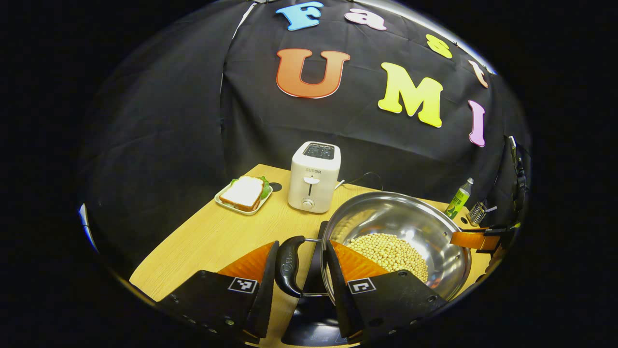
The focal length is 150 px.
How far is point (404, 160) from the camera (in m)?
0.58
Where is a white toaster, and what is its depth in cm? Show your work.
Position in the image: (316, 160)
Endpoints: (290, 172), (336, 181)
Span in pixels = sqrt((336 - 290)^2 + (181 - 172)^2) = 47 px
Physical span ≈ 11.1 cm
Distance = focal length * physical span / span in pixels = 150 * 11.1 / 47 = 35.4 cm
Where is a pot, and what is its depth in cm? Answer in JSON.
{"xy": [389, 213], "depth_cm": 25.0}
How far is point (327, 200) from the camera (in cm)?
38.5
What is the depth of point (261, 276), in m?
0.08
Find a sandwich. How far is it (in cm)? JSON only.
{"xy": [243, 195], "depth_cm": 37.3}
